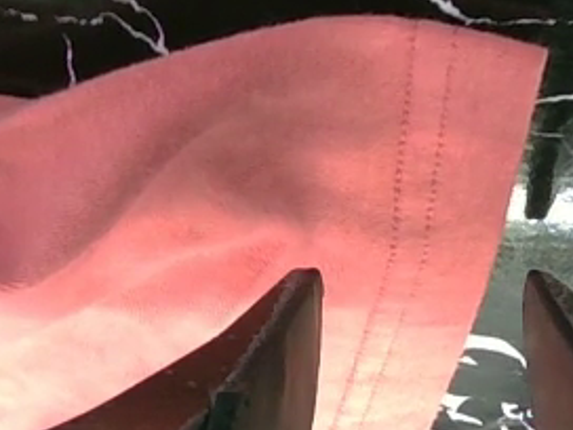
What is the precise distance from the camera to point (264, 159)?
0.488ft

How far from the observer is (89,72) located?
151mm

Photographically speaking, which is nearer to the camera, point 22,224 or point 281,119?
point 281,119

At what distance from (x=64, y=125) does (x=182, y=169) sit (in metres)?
0.021

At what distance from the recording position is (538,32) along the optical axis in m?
0.125

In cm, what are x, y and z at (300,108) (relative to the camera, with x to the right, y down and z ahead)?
(0.3, -1.8, 14.0)

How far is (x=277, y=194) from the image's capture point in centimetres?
15.3

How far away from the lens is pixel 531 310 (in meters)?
0.139

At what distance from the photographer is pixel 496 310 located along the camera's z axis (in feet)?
0.555

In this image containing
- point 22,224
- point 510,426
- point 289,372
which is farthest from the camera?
point 510,426

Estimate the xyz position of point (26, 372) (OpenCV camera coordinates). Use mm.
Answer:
(-60, 37, 209)

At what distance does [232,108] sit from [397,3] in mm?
34

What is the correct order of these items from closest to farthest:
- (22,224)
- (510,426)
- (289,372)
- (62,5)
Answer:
(289,372), (62,5), (22,224), (510,426)

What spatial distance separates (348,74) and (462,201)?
3.2 centimetres

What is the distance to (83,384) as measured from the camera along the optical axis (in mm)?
209

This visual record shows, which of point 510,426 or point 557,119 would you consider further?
point 510,426

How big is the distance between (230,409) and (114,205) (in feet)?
0.245

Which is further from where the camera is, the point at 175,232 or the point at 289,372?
the point at 175,232

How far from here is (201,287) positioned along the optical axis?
0.572ft

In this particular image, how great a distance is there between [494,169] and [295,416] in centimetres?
5.3

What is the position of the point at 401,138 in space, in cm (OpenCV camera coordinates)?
(2.0, -1.3, 13.9)

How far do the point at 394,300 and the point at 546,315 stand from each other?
47mm

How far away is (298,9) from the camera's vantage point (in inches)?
5.22
